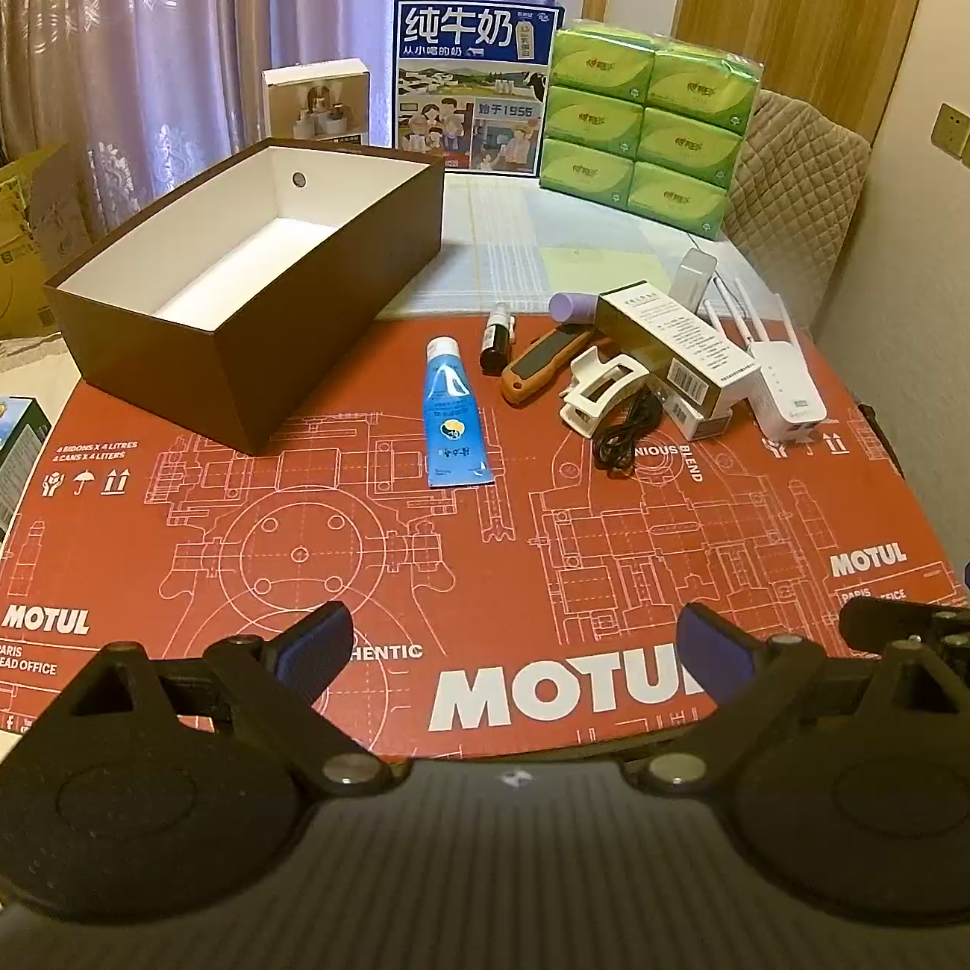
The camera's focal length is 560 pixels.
Q1. If the robot picked up the small white box at [318, 101], which way would it have to carry it in the image to reach the small dark bottle, down or up?
A1. Down

Q2. The small dark bottle is fixed in place; which horizontal direction should the white router be shifted to reach it?
A2. Left

Q3. Which way, left or right, should the small white box at [318, 101] be dragged across the image to reach the milk carton box at [474, 83]?
A3. Right

Q4. Which vertical direction in the frame gets the white hair clip over to the milk carton box at [474, 83]?
A4. Up

Q5. In the image, to move the long carton at [668, 340] to the milk carton box at [474, 83], is the direction down or up?
A5. Up

Q6. Is the blue tube down or up from the small white box at [318, 101] as it appears in the image?
A6. Down

Q7. Hey, quick question: would the blue tube be too wide for the gripper if the fingers open to 1.9 centimetres?
A7. Yes

